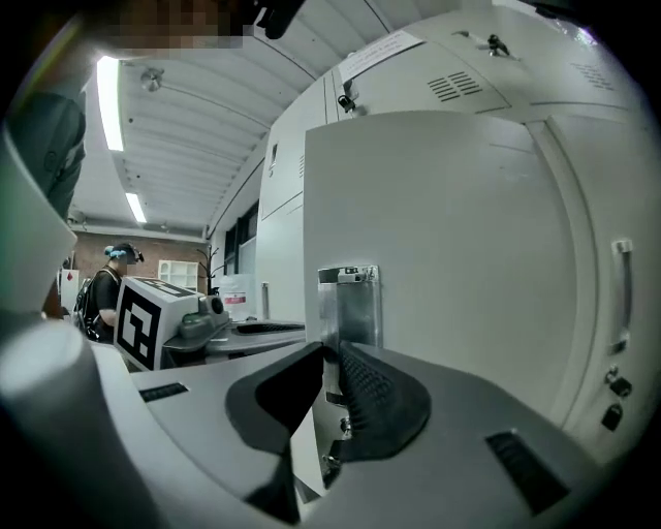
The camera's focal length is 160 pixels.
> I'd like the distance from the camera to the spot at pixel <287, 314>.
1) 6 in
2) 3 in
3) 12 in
3) 12 in
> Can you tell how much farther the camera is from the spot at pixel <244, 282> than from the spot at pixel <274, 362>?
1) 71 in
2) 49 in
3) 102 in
2) 49 in
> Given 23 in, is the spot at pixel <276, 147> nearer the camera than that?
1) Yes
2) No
1) Yes
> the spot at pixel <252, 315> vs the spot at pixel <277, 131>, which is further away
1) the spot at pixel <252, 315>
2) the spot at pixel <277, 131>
1) the spot at pixel <252, 315>
